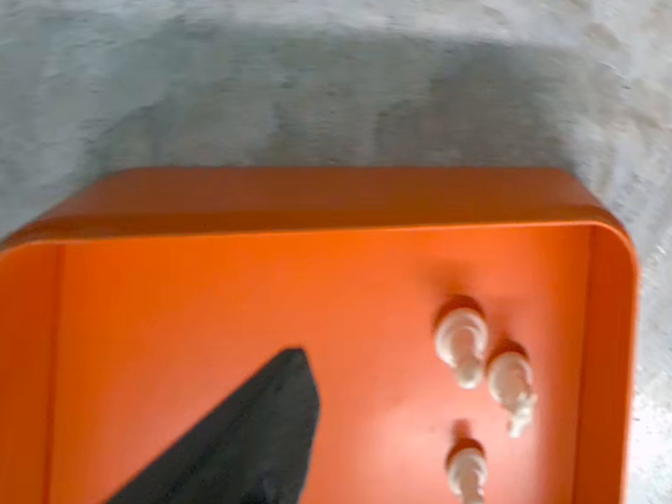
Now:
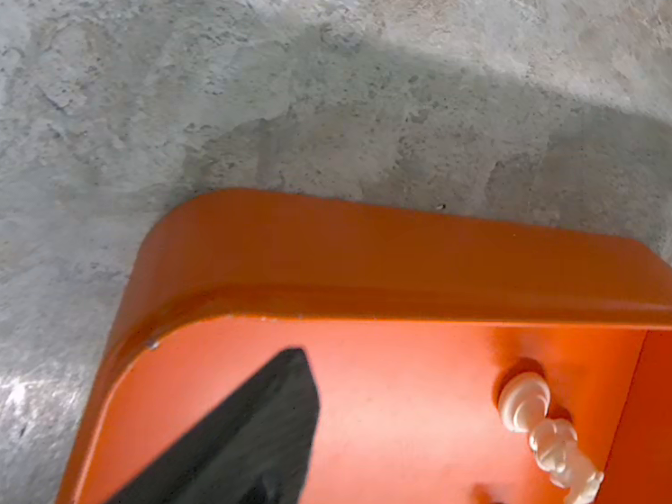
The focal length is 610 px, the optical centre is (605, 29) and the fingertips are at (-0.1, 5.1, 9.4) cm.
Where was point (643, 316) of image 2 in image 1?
[492, 216]
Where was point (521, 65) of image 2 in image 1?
[379, 18]
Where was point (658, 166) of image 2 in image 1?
[561, 92]
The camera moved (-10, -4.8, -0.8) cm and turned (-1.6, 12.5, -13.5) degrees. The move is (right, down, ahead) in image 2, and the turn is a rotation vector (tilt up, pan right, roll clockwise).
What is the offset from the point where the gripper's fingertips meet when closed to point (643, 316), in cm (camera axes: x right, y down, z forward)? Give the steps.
Same point in image 1: (492, 216)
Lens distortion: small
Without the rotation = (492, 216) rotated by (1.6, -12.5, 13.5) degrees = (306, 161)
Shift in x = 306 - 643 = -337 px
Pixels from centre = 306 - 605 = -299 px
Depth = (focal length · move right - pixels from centre · move ahead) / shift = (610 · (-10) - (-299) · (-0.8)) / (-337) = (-6100 - 239.2) / (-337) = -6339.2 / (-337) = 18.8 cm
Right of the camera ≈ 1.2 cm
Down from the camera ≈ 8.3 cm
From the fingertips = (right, down, depth) - fingertips = (1.2, 8.3, 18.8) - (-0.1, 5.1, 9.4) = (1.3, 3.2, 9.4) cm
If I closed now, would that point be between the fingertips? no
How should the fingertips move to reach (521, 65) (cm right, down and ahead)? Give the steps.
Same point in image 1: (379, 18)
Lens distortion: small
Without the rotation = (379, 18) rotated by (1.6, -12.5, 13.5) degrees = (225, -77)
Shift in x = 225 - 521 = -296 px
Pixels from centre = 225 - 605 = -380 px
Depth = (focal length · move right - pixels from centre · move ahead) / shift = (610 · (-10) - (-380) · (-0.8)) / (-296) = (-6100 - 304) / (-296) = -6404 / (-296) = 21.6 cm
Right of the camera = (x - centre x) · depth / focal length = (521 - 605) · 21.6 / 610 = -3.0 cm
Down from the camera = (y - centre y) · depth / focal length = (65 - 29) · 21.6 / 610 = 1.3 cm
From the fingertips = (right, down, depth) - fingertips = (-3.0, 1.3, 21.6) - (-0.1, 5.1, 9.4) = (-2.9, -3.8, 12.2) cm
If I closed now, would that point be between the fingertips? no
